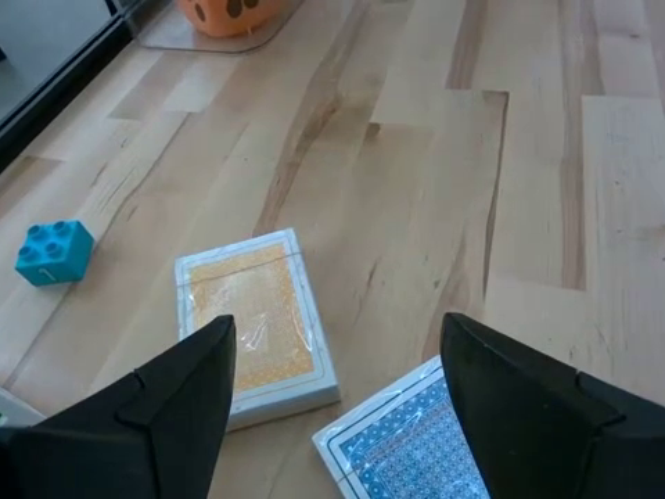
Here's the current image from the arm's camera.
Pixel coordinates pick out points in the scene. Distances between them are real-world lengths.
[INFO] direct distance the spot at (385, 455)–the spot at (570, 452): 11.0cm
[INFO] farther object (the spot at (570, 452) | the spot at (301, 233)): the spot at (301, 233)
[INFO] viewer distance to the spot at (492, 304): 21.8cm
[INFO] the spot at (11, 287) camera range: 25.9cm
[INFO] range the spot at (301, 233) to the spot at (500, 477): 19.0cm
